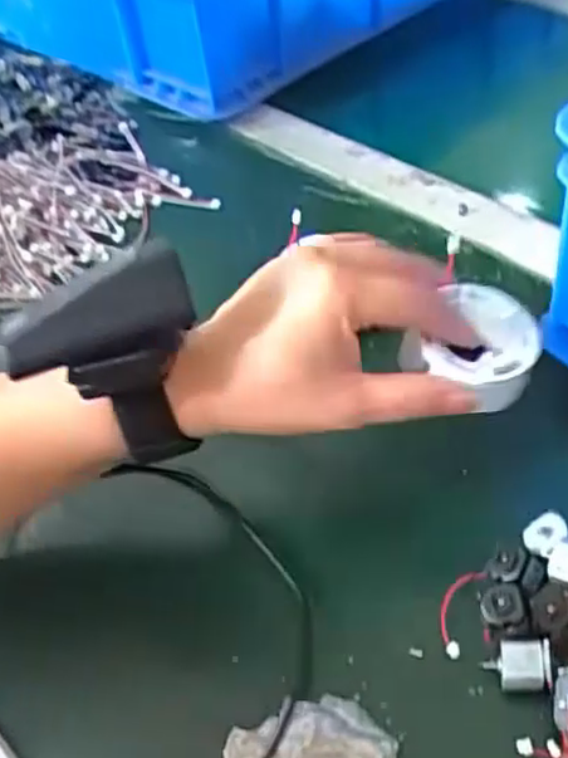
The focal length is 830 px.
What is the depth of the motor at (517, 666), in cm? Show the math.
Edges: (483, 666), (551, 666)
Real size ≈ 2.7 cm
Size in pixels = 551 - 483 = 68 px
Depth = focal length * real size / size in pixels = 830 * 2.7 / 68 = 33.0 cm
